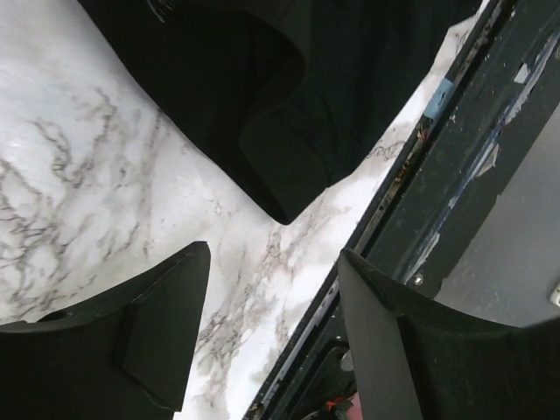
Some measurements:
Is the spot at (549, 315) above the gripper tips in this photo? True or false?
False

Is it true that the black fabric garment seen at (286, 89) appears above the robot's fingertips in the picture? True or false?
True

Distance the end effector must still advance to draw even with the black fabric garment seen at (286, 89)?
Around 7.1 centimeters

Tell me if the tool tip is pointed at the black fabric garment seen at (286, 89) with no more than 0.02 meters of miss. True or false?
False

